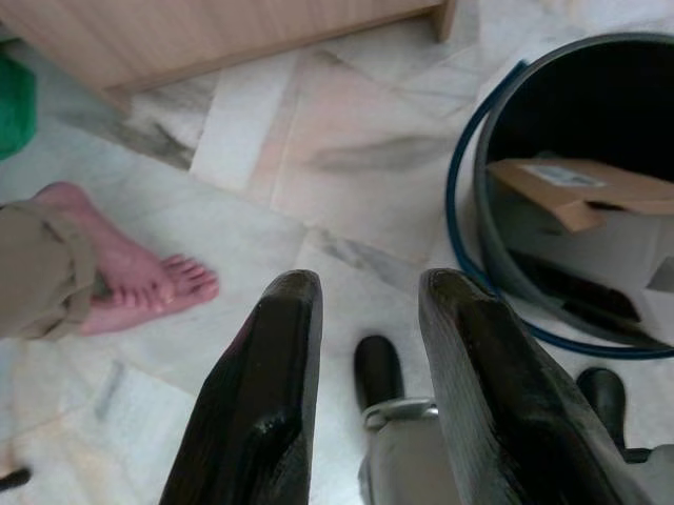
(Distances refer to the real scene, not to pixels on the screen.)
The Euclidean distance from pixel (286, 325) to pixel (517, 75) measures 415 mm.
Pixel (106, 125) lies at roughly 734 mm from the camera.
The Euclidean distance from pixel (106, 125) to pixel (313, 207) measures 387 mm.
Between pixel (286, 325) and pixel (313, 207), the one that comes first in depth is pixel (286, 325).
